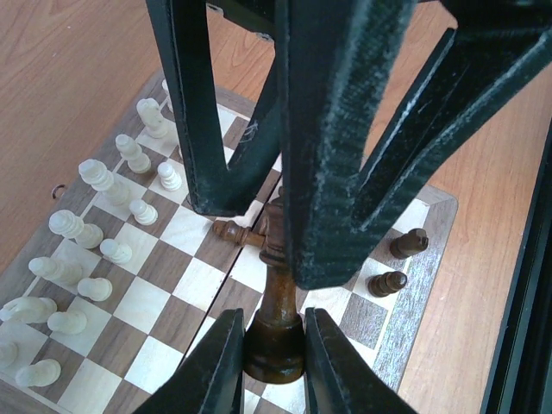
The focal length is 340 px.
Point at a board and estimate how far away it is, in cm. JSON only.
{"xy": [185, 275], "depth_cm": 24.6}
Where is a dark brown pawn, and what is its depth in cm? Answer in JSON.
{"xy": [410, 243], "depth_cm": 23.7}
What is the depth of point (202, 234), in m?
0.26
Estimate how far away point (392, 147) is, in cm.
7.0
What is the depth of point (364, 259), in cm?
7.4
